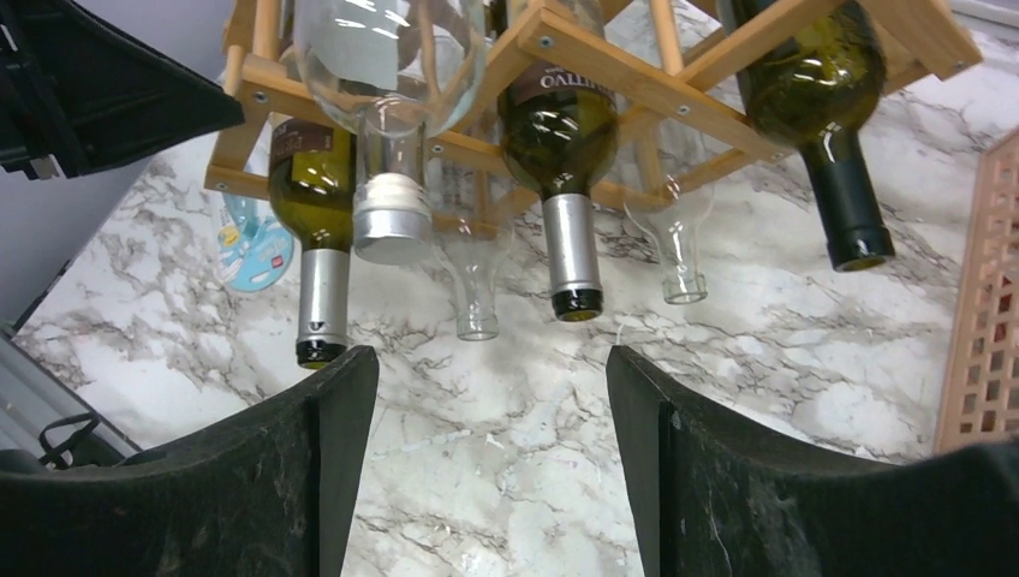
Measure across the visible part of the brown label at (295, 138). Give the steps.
Physical size: about 3.9 cm
Edges: (270, 145), (330, 129)
Apparent size = sqrt((330 - 270)^2 + (145 - 129)^2) = 62 px
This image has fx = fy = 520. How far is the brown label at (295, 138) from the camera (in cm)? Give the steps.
Depth = focal length * physical size / apparent size = 520 * 3.9 / 62 = 32.7 cm
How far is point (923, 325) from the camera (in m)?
0.397
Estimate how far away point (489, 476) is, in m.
0.417
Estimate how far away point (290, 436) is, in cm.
9.1
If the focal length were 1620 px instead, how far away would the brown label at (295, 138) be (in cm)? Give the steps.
Depth = focal length * physical size / apparent size = 1620 * 3.9 / 62 = 101.9 cm
